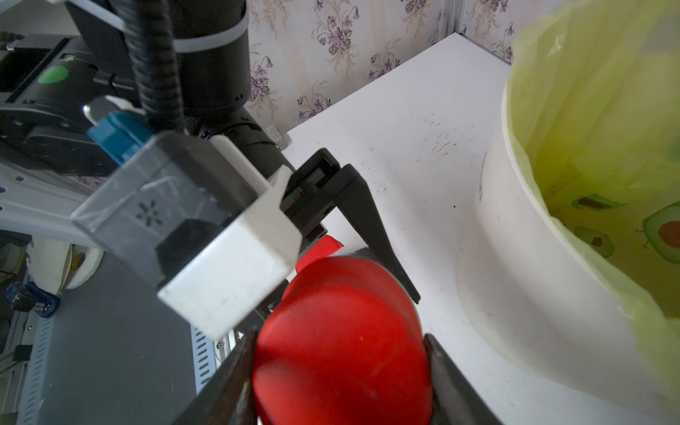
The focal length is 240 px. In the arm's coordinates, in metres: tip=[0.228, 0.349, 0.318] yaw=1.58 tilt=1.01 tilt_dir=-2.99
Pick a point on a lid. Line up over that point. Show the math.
Lid: pixel (342, 342)
Going straight down, the gripper lands at: (343, 347)
Error right in the picture ≈ 0.004 m
Error up in the picture ≈ 0.000 m
Picture right, in the arm's axes = (cos(yaw), sin(yaw)) = (cos(1.58), sin(1.58)) = (-0.009, 1.000)
Picture up, in the arm's axes = (-sin(yaw), cos(yaw)) = (-1.000, -0.009)
Move = error right * picture right + error up * picture up = 0.004 * (-0.009, 1.000) + 0.000 * (-1.000, -0.009) = (0.000, 0.004) m
Target = tip + move = (0.228, 0.349) + (0.000, 0.004) = (0.228, 0.353) m
Distance to move = sqrt(0.000^2 + 0.004^2) = 0.004 m
Lined up before moving (within 0.02 m)? 0.004 < 0.02, so yes
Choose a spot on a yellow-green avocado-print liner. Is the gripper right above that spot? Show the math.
Yellow-green avocado-print liner: pixel (588, 110)
Going straight down, the gripper lands at: (343, 347)
Error right in the picture ≈ 0.216 m
Error up in the picture ≈ 0.189 m
Picture right, in the arm's axes = (cos(yaw), sin(yaw)) = (cos(1.58), sin(1.58)) = (-0.009, 1.000)
Picture up, in the arm's axes = (-sin(yaw), cos(yaw)) = (-1.000, -0.009)
Move = error right * picture right + error up * picture up = 0.216 * (-0.009, 1.000) + 0.189 * (-1.000, -0.009) = (-0.191, 0.214) m
Target = tip + move = (0.228, 0.349) + (-0.191, 0.214) = (0.037, 0.563) m
Distance to move = sqrt((-0.191)^2 + 0.214^2) = 0.287 m
Lined up (within 0.02 m)? 0.287 >= 0.02, so no
